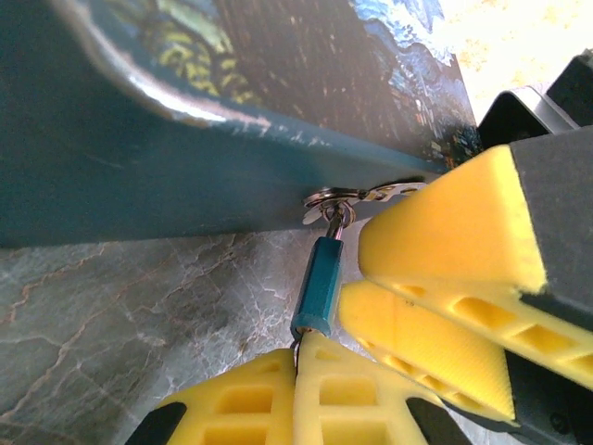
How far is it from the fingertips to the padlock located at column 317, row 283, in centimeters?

Around 2.0 centimeters, I'd say.

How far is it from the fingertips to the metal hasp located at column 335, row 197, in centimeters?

Around 4.4 centimeters, I'd say.

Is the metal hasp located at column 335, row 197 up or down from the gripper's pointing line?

The gripper should go up.

